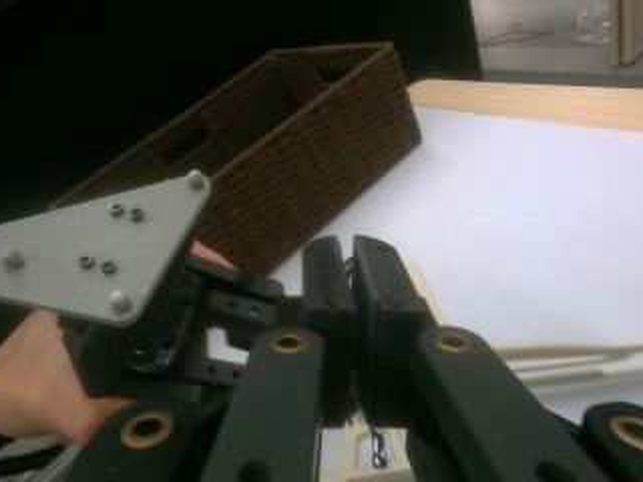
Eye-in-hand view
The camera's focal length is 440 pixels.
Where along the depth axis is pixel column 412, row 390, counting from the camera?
The camera is 7.6 cm from pixel column 412, row 390.
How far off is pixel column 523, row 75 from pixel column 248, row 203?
Looks like 177.6 cm.
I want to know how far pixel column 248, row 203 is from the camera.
Roughly 40.6 cm from the viewpoint.
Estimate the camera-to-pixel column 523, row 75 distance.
180.3 cm or so.
